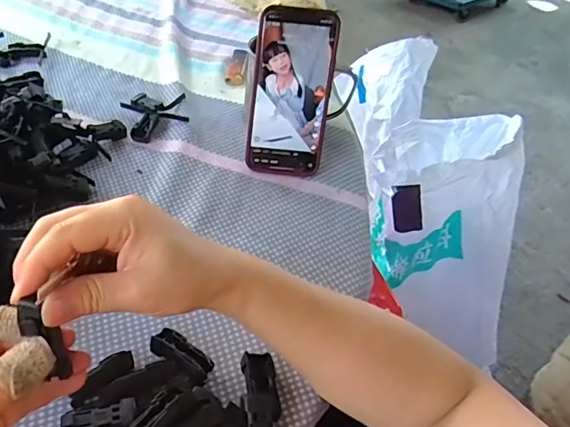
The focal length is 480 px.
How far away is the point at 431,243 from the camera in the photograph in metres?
0.99

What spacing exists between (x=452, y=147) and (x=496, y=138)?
0.08 m

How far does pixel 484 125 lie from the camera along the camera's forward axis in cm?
105.7

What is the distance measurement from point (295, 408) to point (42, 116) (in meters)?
0.35

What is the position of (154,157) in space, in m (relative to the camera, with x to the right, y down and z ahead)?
(-0.137, -0.059, 0.489)

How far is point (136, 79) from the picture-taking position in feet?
1.96

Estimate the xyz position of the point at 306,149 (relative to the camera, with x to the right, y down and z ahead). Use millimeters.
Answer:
(21, -66, 494)

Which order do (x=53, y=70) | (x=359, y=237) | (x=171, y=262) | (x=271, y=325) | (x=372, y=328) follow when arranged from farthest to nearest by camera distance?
1. (x=53, y=70)
2. (x=359, y=237)
3. (x=372, y=328)
4. (x=271, y=325)
5. (x=171, y=262)

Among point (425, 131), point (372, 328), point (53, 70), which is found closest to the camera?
point (372, 328)

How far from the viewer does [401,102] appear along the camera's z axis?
3.789ft

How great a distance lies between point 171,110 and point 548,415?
3.842 ft

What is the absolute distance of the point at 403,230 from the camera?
36.09 inches

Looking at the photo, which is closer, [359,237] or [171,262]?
[171,262]

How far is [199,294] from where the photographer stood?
0.26 metres

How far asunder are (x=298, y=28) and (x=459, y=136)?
700 millimetres

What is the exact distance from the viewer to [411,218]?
906 millimetres

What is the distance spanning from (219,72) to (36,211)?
1.070 ft

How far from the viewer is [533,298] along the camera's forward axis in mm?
1544

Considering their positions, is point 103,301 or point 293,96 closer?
point 103,301

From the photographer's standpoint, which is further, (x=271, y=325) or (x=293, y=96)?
(x=293, y=96)

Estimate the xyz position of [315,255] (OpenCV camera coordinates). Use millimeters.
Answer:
(26, 37, 433)

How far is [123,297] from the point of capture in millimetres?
238

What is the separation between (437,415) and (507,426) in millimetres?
39
